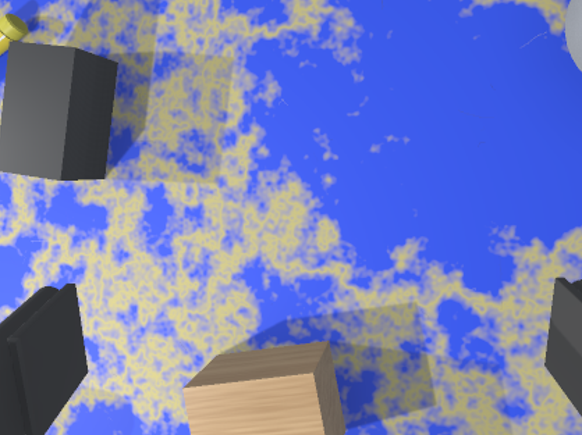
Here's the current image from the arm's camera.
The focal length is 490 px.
Depth reading at the block @ (x=266, y=412)?
Approx. 23.3 cm
At what distance from the camera does the point at (x=294, y=39) appear?
Approx. 25.4 cm
Depth of the point at (x=206, y=398) from the viewer?
Approx. 24.0 cm
Estimate the camera's range to the point at (x=501, y=70).
Approx. 23.0 cm
Could you estimate how far the point at (x=415, y=173) is from the camera?
Approx. 24.6 cm
